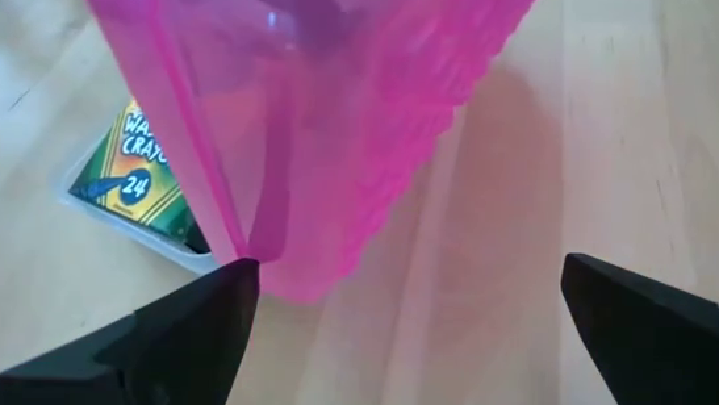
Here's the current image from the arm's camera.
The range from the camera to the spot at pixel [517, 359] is 153 mm.
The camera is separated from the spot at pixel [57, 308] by 216 mm.
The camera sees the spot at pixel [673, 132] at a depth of 189 mm.
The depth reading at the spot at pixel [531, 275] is 169 mm.
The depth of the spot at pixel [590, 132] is 201 mm.
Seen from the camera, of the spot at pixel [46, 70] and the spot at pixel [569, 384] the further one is the spot at pixel [46, 70].
